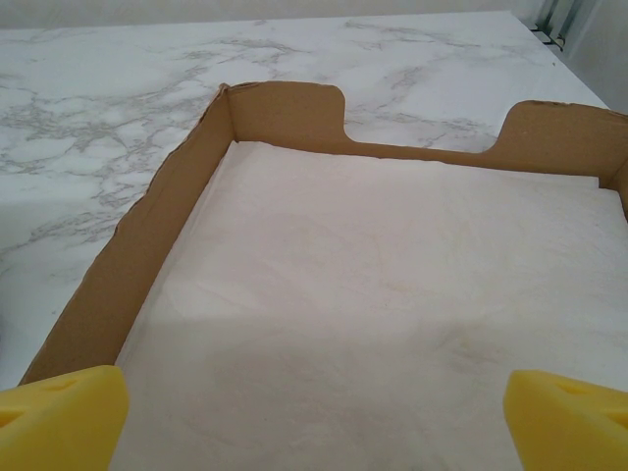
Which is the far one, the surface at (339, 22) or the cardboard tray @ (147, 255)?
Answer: the surface at (339, 22)
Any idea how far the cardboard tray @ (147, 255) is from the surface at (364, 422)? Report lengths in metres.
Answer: ~0.101 m
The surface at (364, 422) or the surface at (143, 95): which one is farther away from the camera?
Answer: the surface at (143, 95)
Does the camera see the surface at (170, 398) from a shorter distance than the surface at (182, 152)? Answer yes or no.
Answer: yes
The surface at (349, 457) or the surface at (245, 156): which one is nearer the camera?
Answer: the surface at (349, 457)
